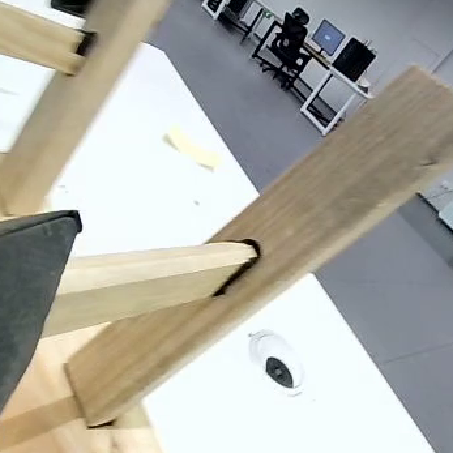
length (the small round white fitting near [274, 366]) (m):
0.059
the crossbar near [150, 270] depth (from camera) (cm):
13.9
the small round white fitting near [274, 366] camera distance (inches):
12.6
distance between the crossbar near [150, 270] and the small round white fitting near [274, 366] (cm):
21.6
